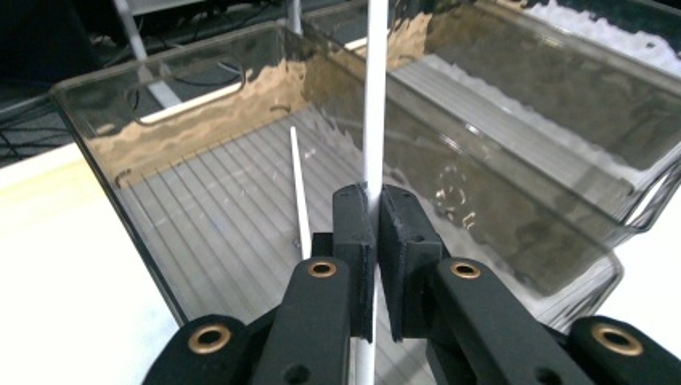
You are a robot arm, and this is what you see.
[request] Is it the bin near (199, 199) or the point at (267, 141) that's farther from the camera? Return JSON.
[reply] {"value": "point at (267, 141)"}
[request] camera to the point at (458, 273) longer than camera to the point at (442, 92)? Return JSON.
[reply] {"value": false}
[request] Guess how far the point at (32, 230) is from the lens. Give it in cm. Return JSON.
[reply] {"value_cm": 22.5}
